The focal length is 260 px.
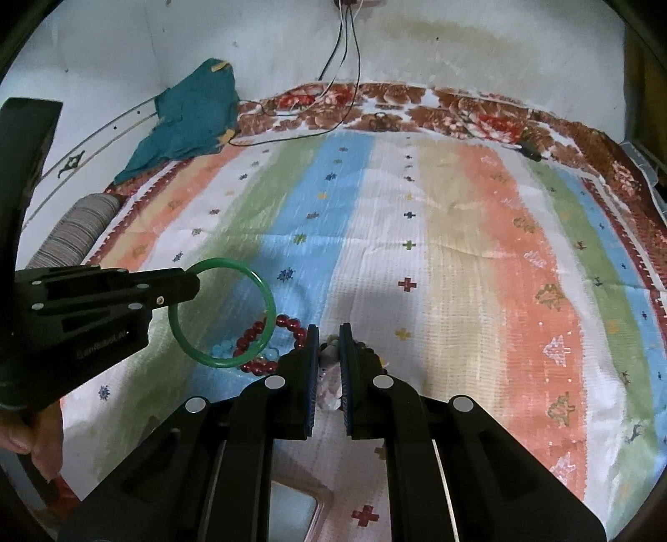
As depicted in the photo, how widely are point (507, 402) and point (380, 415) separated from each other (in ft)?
0.653

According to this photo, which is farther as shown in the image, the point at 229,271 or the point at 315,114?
the point at 315,114

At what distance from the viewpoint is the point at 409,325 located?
9.59 inches

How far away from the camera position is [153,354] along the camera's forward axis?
240mm

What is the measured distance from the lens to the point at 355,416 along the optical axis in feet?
0.224

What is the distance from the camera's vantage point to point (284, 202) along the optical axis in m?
0.411

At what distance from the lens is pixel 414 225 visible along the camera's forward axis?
335 millimetres

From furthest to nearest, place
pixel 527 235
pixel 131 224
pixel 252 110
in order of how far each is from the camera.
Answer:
pixel 252 110
pixel 131 224
pixel 527 235

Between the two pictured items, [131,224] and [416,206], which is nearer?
[416,206]

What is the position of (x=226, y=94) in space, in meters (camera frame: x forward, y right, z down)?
(0.771, -0.424, -0.705)

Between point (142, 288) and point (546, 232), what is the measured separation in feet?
1.619

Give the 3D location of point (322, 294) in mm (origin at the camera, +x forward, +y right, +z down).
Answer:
(282, -12, 24)

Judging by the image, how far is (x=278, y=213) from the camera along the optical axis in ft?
1.294

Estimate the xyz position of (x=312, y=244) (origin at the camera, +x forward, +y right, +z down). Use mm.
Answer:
(337, -28, -38)

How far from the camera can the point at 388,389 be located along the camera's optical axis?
74 mm

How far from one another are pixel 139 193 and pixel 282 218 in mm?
535

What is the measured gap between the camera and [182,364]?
0.765 ft

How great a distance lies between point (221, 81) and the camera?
2.464ft

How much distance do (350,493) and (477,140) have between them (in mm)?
741

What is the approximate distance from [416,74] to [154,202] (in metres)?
0.909

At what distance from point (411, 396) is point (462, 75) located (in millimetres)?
996

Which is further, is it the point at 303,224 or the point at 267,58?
the point at 267,58

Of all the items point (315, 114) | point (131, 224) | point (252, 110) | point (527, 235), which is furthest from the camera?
point (252, 110)
